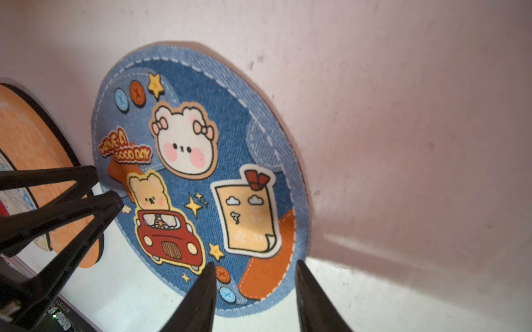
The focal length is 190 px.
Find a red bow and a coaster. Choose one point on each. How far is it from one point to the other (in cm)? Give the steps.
Red bow: pixel (257, 180), depth ≈ 10.3 cm
Coaster: pixel (194, 157), depth ≈ 11.6 cm
Offset in the image plane ≈ 4.1 cm
Depth offset = 11.6 - 10.3 = 1.3 cm
Straight-line distance = sqrt(offset in the image plane^2 + depth offset^2) = sqrt(4.1^2 + 1.3^2) = 4.3 cm
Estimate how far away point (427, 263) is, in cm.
8.1
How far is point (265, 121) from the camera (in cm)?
9.1
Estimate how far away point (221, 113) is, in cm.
9.9
